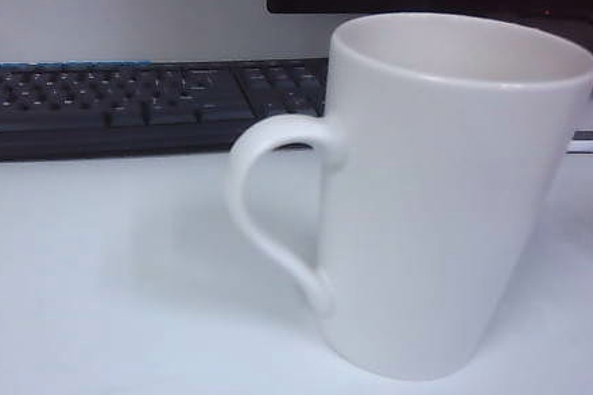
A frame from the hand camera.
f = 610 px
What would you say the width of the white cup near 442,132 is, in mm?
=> 97mm
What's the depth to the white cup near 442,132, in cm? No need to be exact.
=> 18cm
